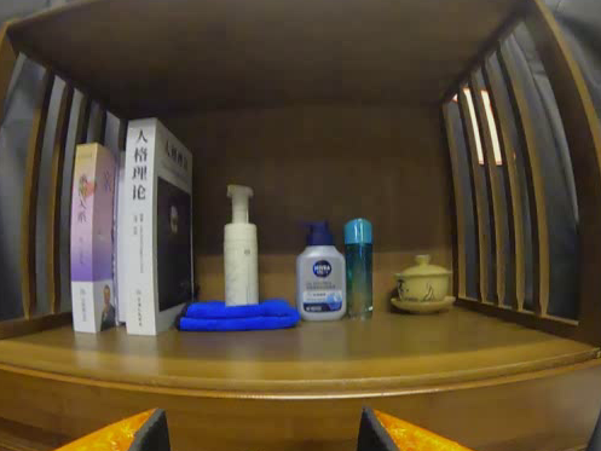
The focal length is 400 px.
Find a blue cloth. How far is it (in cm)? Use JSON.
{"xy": [208, 314], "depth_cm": 43.4}
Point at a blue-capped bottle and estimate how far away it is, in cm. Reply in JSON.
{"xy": [358, 230], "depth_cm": 49.9}
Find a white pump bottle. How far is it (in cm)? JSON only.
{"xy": [241, 233], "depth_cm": 50.4}
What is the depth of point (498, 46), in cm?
35.7
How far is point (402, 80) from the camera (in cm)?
50.4
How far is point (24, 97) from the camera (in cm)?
86.1
